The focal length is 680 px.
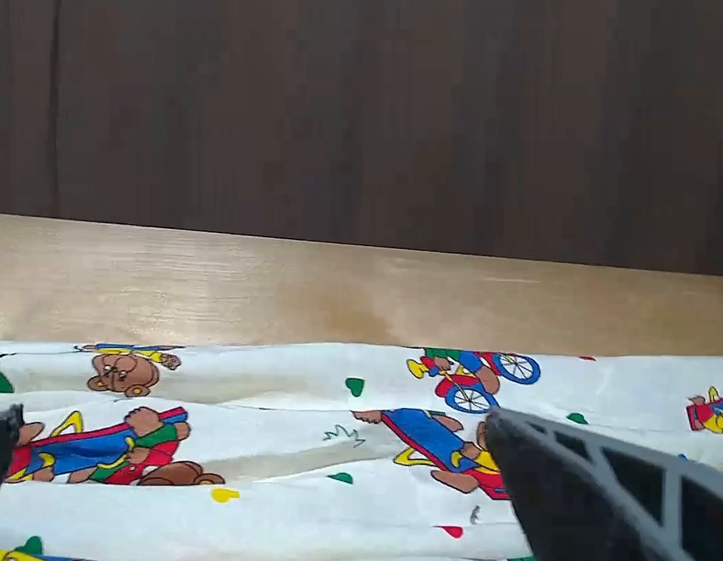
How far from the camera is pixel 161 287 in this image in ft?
1.18

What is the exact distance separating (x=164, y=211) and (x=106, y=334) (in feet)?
2.40

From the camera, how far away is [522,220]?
1081 millimetres

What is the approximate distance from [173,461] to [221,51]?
2.675 ft

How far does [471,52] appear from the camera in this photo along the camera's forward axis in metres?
0.96

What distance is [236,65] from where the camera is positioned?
927mm

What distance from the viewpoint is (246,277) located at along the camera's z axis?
15.33 inches

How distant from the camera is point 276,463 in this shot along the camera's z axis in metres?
0.22

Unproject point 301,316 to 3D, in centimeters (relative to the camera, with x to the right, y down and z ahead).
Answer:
(-3.0, 1.9, 35.1)

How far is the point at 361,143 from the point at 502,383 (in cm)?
74.3

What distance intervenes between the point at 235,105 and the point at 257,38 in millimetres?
101

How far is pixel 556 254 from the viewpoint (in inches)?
43.74

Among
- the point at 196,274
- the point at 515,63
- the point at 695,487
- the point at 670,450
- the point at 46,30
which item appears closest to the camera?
the point at 695,487

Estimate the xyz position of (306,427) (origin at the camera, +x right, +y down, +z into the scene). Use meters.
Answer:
(-0.017, 0.050, 0.230)

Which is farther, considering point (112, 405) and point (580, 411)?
point (580, 411)

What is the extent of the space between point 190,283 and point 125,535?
214mm

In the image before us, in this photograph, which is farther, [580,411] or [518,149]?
[518,149]

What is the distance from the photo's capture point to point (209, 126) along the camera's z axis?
0.96 metres

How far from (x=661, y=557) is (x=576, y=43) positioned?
3.348ft

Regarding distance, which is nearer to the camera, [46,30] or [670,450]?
[670,450]

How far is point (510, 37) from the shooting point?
965 mm

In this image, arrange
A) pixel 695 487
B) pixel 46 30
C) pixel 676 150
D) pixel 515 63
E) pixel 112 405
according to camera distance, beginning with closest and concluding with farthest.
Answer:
pixel 695 487 → pixel 112 405 → pixel 46 30 → pixel 515 63 → pixel 676 150

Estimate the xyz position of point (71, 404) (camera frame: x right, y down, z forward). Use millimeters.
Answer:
(-95, 43, 214)
